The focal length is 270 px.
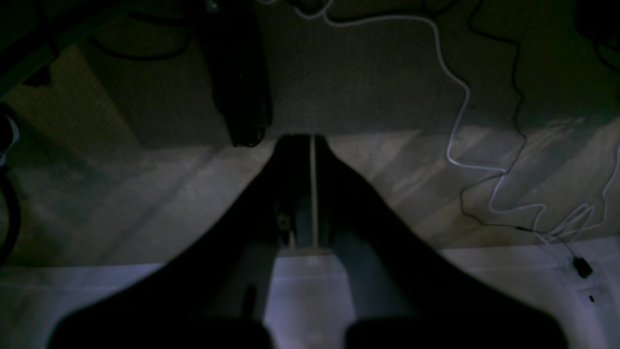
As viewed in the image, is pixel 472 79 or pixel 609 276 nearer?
pixel 472 79

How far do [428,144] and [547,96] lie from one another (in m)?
0.29

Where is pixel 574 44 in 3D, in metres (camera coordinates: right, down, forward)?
(0.564, -0.278, 0.556)

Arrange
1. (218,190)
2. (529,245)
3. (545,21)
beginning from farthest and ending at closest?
(529,245), (218,190), (545,21)

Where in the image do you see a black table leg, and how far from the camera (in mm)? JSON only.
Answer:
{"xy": [240, 72], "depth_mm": 530}

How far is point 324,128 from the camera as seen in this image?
0.68 metres

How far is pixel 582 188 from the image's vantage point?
889mm

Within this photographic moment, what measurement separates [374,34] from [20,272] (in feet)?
5.17

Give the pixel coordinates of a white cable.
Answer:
[455, 120]

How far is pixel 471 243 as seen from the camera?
42.99 inches

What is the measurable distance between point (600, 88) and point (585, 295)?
874 millimetres

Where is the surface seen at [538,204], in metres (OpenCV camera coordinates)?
(0.810, 0.105, 0.936)

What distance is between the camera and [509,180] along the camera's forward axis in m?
0.84

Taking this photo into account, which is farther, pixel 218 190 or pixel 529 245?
pixel 529 245

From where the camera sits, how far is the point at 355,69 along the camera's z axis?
1.884 feet

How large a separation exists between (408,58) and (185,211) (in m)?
0.79

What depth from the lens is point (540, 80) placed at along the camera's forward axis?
0.61 m

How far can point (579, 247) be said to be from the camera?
3.651 feet

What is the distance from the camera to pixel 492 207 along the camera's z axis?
93.6 cm
